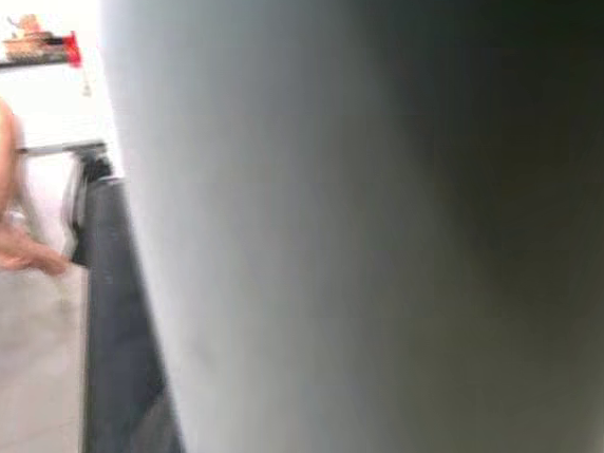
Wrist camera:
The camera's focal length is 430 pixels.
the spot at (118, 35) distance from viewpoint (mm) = 63
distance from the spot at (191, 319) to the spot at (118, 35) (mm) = 47
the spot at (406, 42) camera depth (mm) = 49
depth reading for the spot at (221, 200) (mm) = 62
